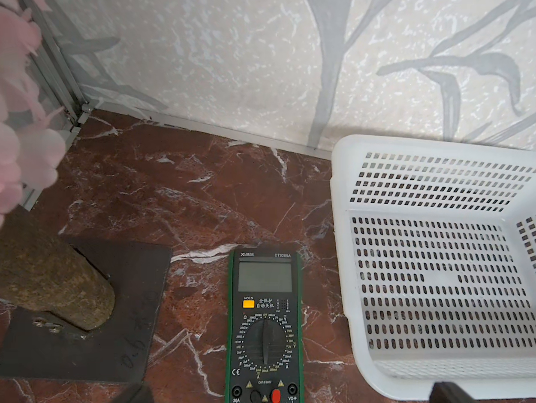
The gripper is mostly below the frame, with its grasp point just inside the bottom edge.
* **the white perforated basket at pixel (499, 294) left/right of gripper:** right
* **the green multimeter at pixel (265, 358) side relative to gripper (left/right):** left
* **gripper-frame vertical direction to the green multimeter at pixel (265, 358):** down
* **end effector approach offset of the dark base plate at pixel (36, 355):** 14.5 centimeters
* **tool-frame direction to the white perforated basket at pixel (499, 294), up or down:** down
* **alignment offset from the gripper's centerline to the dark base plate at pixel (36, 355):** 25.4 centimeters to the left, 14.3 centimeters down
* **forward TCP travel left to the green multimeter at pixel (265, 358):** 14.9 centimeters
